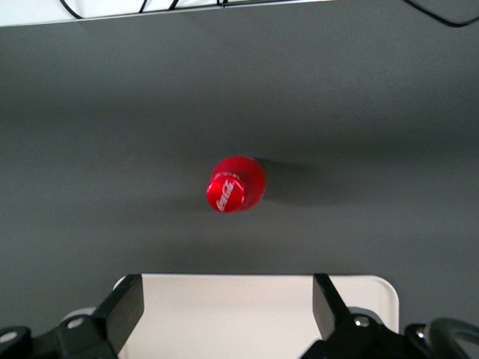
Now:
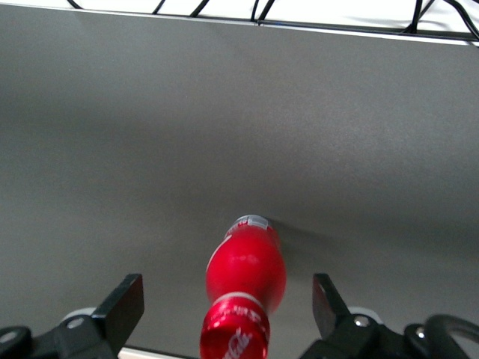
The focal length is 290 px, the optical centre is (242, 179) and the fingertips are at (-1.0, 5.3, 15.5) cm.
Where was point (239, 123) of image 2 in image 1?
[221, 87]
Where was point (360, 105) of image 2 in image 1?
[312, 57]
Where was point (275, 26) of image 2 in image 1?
[237, 6]
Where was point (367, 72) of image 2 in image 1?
[313, 31]
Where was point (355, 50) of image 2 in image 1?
[302, 14]
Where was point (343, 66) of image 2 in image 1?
[294, 28]
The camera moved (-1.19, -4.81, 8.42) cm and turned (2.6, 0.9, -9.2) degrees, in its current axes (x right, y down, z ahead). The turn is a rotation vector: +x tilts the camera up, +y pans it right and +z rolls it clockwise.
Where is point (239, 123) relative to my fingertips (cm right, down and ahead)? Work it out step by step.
In image 1: (221, 87)
Lens distortion: small
With the camera's turn undone = (221, 87) rotated by (-2.6, -0.9, 9.2) degrees = (231, 99)
Parallax in y = 99 - 123 = -24 px
Pixels from centre = 99 - 179 = -80 px
Depth = (focal length * move down - pixels from centre * move ahead) / parallax = (290 * (-4.81) - (-80) * 8.42) / (-24) = (-1394.9 - (-673.6)) / (-24) = -721.3 / (-24) = 30.1 cm
Right of the camera: about -0.4 cm
Down from the camera: about -6.0 cm
Offset = (right, down, depth) - fingertips = (-0.4, -6.0, 30.1) - (-1.0, 5.3, 15.5) = (0.6, -11.3, 14.6) cm
Between the fingers? no
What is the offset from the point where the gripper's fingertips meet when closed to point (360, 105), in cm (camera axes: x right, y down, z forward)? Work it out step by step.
In image 1: (312, 57)
Lens distortion: small
With the camera's turn undone = (312, 57) rotated by (-2.6, -0.9, 9.2) degrees = (323, 85)
Parallax in x = 323 - 360 = -37 px
Pixels from centre = 323 - 242 = 81 px
Depth = (focal length * move right - pixels from centre * move ahead) / parallax = (290 * (-1.19) - 81 * 8.42) / (-37) = (-345.1 - 682.02) / (-37) = -1027.12 / (-37) = 27.8 cm
Right of the camera: about 11.4 cm
Down from the camera: about -7.3 cm
Offset = (right, down, depth) - fingertips = (11.4, -7.3, 27.8) - (-1.0, 5.3, 15.5) = (12.4, -12.6, 12.3) cm
Between the fingers? no
